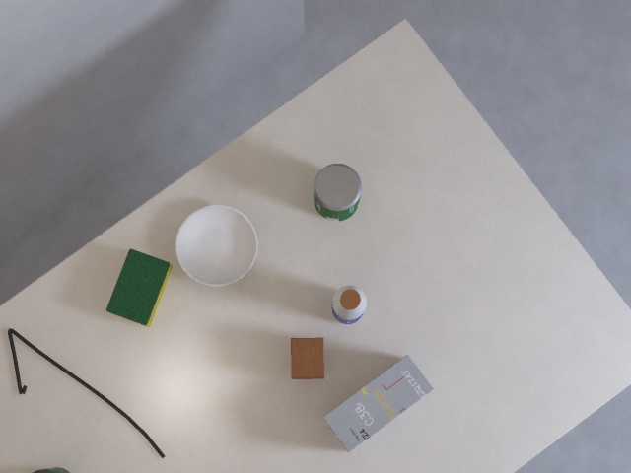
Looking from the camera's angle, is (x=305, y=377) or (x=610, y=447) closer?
(x=305, y=377)

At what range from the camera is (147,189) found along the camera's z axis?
2.958 m

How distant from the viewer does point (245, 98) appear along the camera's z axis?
299.0 centimetres

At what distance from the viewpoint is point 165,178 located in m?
2.962

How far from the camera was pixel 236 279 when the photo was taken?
1.993 meters

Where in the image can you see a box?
(378, 403)

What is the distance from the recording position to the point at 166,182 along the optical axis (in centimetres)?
296.0

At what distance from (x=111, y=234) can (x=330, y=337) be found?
38.8 cm

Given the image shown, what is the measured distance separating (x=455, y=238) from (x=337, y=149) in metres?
0.240

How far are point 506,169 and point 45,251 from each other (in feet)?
4.264

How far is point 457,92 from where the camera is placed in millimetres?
2064

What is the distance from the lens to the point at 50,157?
2586mm

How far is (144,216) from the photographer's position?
2034mm

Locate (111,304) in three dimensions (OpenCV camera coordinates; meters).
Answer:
(-0.318, 0.107, 1.974)

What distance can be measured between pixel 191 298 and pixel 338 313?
260 mm

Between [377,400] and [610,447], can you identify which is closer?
[377,400]

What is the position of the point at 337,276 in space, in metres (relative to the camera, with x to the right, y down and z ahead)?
(0.035, 0.064, 2.020)
